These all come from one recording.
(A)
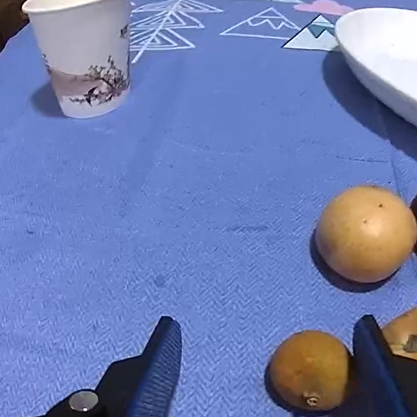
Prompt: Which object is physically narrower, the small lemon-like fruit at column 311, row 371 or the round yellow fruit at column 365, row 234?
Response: The small lemon-like fruit.

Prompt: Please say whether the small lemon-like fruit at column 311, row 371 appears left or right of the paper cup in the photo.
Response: Right.

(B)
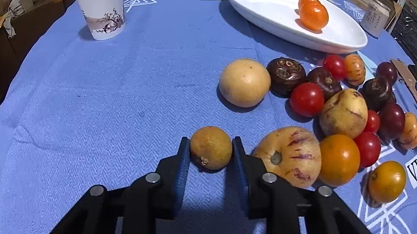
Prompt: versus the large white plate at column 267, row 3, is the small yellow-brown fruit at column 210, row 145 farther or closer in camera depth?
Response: Closer.

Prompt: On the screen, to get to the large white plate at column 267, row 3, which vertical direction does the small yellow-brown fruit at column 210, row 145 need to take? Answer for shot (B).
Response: Up.

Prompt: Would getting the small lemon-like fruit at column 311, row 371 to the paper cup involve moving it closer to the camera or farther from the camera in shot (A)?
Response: Farther.

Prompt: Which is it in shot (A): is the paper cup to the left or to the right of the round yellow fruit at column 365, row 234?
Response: Left.

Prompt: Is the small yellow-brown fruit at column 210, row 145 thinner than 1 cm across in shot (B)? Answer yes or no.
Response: No.

